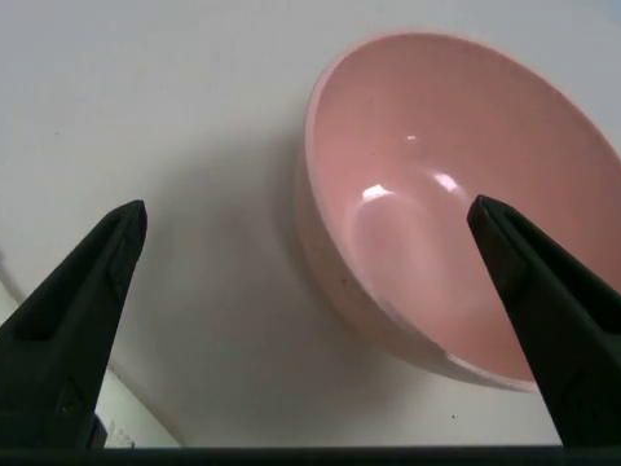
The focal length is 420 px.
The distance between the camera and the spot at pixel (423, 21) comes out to 34cm.
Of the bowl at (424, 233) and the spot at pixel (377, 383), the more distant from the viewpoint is the bowl at (424, 233).
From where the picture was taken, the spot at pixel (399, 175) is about 24cm away.
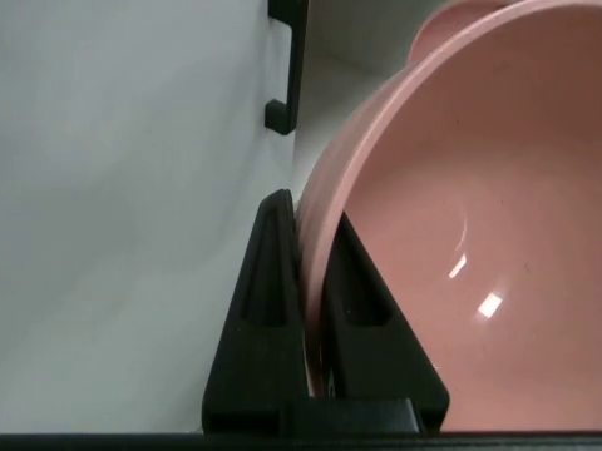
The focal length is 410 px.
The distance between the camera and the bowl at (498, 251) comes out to 17cm.
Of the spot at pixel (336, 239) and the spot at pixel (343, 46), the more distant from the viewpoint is the spot at pixel (343, 46).
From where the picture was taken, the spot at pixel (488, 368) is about 16cm away.
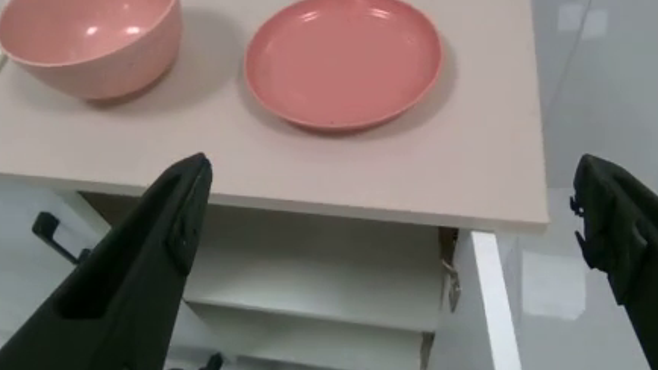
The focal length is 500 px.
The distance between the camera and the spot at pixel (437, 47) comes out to 40cm.
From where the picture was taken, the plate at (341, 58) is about 44cm away.
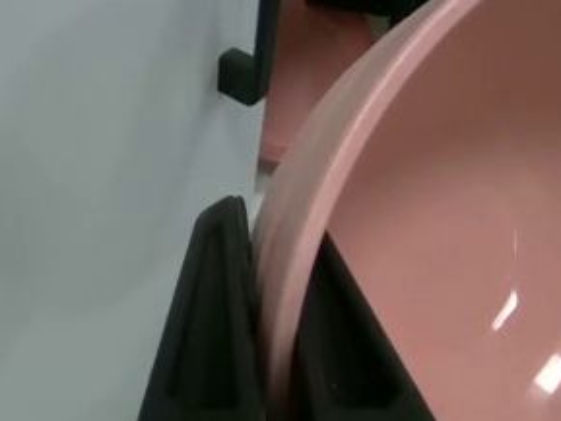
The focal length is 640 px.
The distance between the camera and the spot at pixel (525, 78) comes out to 15cm.
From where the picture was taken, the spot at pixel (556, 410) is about 17cm away.
